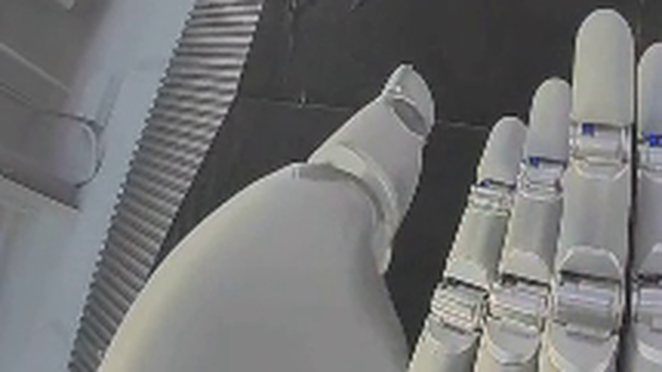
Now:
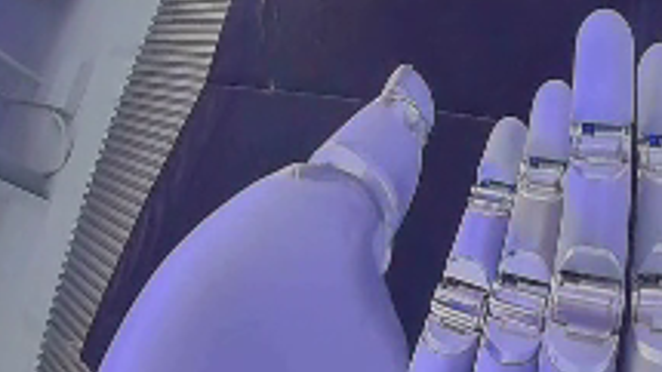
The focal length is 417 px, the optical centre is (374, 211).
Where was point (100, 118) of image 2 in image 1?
[130, 130]
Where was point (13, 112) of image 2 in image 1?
[44, 123]
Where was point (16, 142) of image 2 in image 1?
[47, 153]
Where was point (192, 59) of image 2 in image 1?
[221, 72]
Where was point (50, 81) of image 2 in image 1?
[80, 93]
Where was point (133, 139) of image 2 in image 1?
[164, 151]
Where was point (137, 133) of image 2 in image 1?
[167, 145]
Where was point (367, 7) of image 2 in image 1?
[397, 22]
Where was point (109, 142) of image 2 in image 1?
[139, 154]
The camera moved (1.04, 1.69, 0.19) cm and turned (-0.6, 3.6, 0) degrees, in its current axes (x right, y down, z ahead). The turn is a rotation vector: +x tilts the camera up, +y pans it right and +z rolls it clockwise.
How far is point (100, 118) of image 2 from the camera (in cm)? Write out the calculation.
In image 1: (130, 130)
Lens distortion: too large to triangulate
Depth ≈ 132.9 cm
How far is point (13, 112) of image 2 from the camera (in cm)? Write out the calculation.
In image 1: (44, 123)
Lens distortion: too large to triangulate
Depth ≈ 145.4 cm
